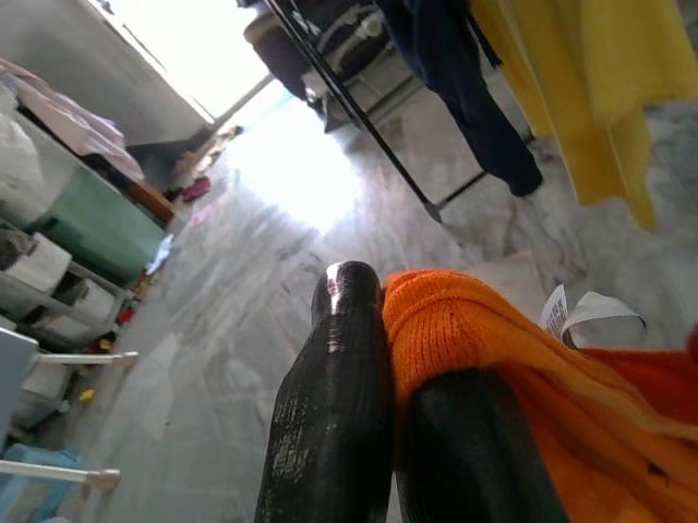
So how far away from us is point 496,350 in this picture? No need to be exact. Write numbers in words. six centimetres
From the camera's viewpoint, is point 599,467 closer in than point 472,303? Reply YES or NO. NO
camera distance: point 553,286 less than point 329,221? Reply YES or NO. YES
Distance of point 585,245 relative to point 676,160? No need to be exact. Write numbers in words. twenty-seven centimetres
